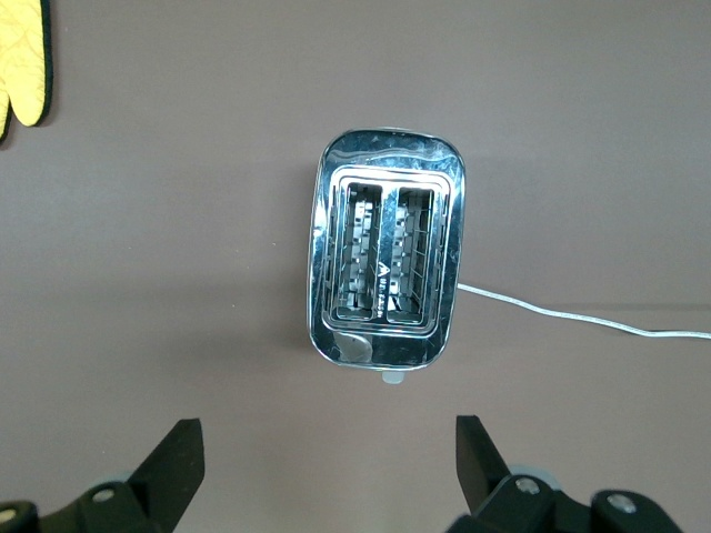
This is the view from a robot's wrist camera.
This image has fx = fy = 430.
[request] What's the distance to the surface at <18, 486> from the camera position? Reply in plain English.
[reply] That's 659 millimeters.
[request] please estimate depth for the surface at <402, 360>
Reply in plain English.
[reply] 454 millimeters, roughly.
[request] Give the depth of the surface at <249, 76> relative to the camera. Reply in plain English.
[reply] Roughly 593 millimeters.
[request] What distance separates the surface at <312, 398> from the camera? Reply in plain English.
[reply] Roughly 647 millimeters.
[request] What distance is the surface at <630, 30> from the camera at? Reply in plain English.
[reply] That's 589 millimeters.
